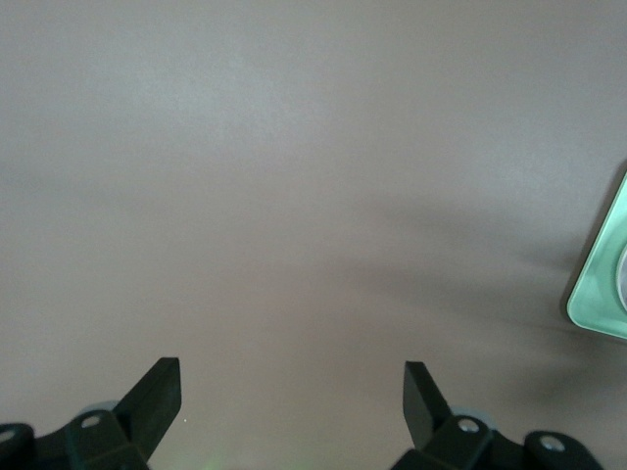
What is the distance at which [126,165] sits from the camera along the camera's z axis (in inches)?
21.93

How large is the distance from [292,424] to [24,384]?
1.528 feet

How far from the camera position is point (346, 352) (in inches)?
24.01

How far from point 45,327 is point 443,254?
652mm

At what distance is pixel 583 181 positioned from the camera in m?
0.534

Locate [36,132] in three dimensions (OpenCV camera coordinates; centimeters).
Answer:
(-41.0, -15.6, 55.1)

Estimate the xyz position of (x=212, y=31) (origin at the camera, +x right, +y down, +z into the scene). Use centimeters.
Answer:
(-14.2, -28.1, 51.1)

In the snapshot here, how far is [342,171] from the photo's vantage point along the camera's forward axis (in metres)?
0.546

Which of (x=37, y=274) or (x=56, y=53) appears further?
(x=37, y=274)

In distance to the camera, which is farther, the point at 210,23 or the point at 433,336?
the point at 433,336

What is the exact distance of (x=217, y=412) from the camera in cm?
64.5

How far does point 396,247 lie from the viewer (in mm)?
567

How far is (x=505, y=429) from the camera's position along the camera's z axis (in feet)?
2.063

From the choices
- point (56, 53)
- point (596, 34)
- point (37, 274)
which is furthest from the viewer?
point (37, 274)

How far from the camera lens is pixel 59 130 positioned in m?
0.549

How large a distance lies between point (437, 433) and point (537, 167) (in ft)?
1.747

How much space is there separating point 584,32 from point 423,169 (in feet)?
0.871

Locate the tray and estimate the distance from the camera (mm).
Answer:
(600, 294), 563 mm
